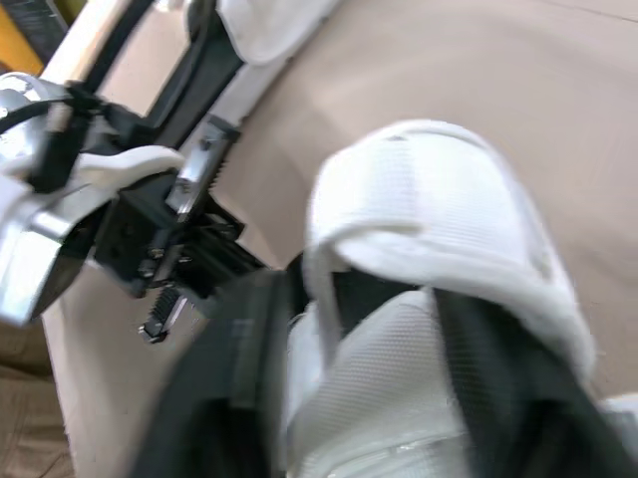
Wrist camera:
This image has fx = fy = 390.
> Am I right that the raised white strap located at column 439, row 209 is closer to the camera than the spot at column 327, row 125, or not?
yes
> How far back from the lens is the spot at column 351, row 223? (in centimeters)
7.5
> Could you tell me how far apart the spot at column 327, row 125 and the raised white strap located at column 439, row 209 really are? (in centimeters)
17.9
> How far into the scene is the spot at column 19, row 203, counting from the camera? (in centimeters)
11.4
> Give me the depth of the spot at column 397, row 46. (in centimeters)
22.9
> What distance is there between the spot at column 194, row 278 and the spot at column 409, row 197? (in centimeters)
12.4
